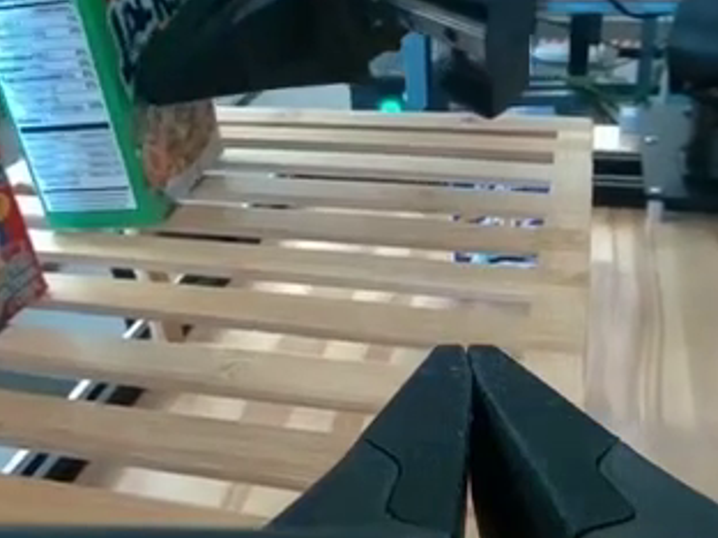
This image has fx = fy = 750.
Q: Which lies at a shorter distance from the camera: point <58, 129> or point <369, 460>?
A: From the camera's viewpoint, the closer of point <58, 129> and point <369, 460> is point <369, 460>.
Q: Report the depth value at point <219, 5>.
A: From the lens, point <219, 5> is about 26.5 centimeters away.
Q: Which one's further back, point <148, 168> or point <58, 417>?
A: Between point <148, 168> and point <58, 417>, the greater distance from the camera belongs to point <148, 168>.
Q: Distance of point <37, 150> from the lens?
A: The distance from the camera to point <37, 150> is 25.8 centimeters.
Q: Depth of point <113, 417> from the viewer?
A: In this image, the depth of point <113, 417> is roughly 19.4 centimeters.
